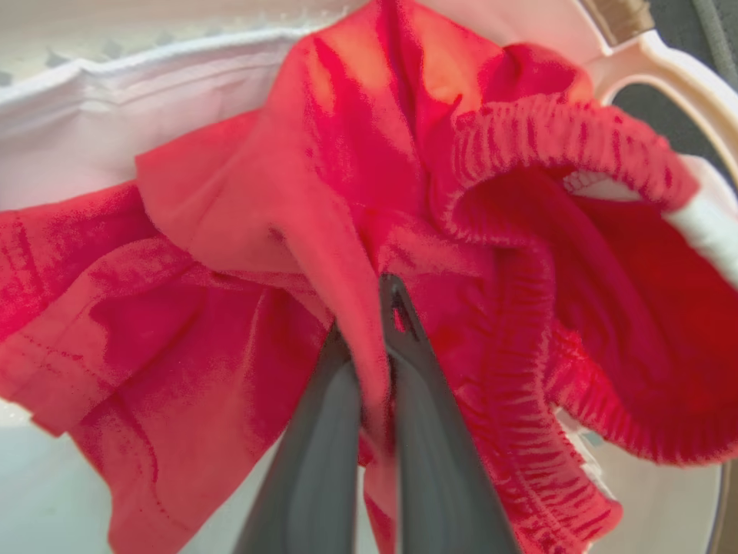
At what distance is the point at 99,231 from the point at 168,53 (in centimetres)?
6.1

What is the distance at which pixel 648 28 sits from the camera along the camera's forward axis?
9.4 centimetres

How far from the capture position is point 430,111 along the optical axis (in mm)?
100

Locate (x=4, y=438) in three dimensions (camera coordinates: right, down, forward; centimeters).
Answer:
(-12.2, 5.5, 12.1)

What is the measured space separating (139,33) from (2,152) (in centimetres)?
4.6

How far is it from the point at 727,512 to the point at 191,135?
0.691 feet

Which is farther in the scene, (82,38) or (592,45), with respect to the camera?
(592,45)

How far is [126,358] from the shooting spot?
0.113 meters

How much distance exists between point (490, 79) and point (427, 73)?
23mm

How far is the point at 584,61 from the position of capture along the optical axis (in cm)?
10.5

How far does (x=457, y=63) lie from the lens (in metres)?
0.101

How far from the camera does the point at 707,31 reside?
18.9 cm

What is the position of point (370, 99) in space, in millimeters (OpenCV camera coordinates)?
(1, -49, 101)

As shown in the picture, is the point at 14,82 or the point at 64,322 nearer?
the point at 14,82

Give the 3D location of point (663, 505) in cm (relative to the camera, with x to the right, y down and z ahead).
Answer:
(10.5, 8.2, 13.2)

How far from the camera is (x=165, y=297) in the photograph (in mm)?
121

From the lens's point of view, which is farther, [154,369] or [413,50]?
[154,369]

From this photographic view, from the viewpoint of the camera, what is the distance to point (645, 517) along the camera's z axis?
0.442ft

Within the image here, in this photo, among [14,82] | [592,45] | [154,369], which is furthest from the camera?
[154,369]

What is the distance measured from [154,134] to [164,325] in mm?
59

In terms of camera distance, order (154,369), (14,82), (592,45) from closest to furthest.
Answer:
(14,82) → (592,45) → (154,369)

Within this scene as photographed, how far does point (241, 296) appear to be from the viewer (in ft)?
0.407
